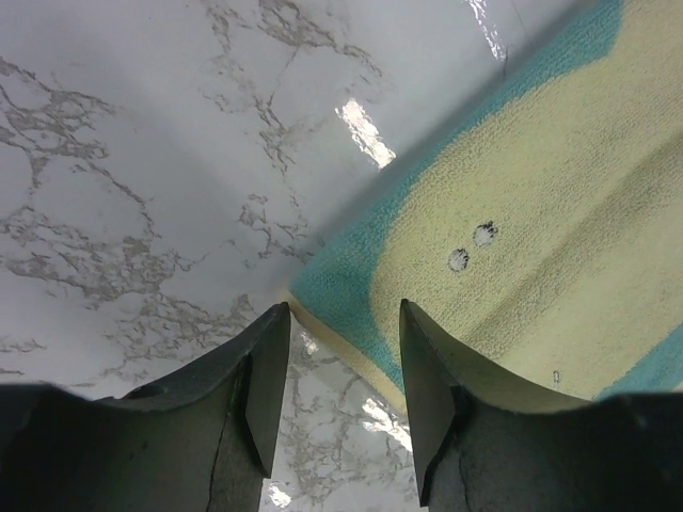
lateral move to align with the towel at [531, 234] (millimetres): 77 to the right
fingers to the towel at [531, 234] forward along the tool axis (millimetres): 35
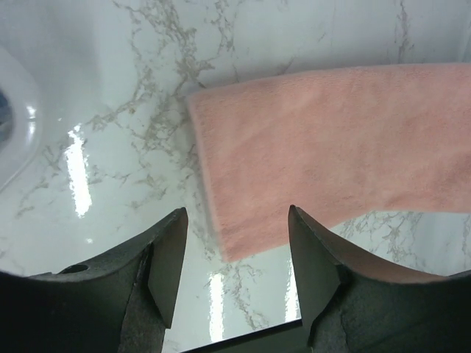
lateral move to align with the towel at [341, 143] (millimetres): 110 to the right
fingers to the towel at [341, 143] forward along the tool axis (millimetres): 142
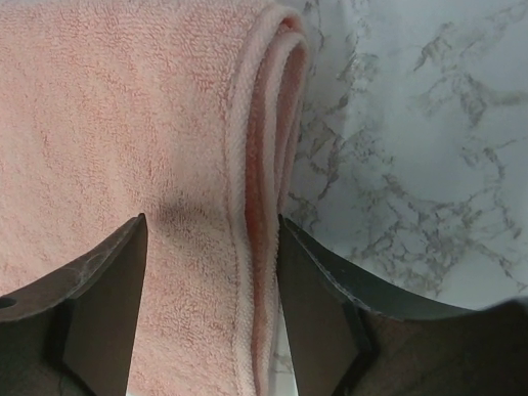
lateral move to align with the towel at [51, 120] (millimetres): 73 to the left
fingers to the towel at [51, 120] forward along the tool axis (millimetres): 57
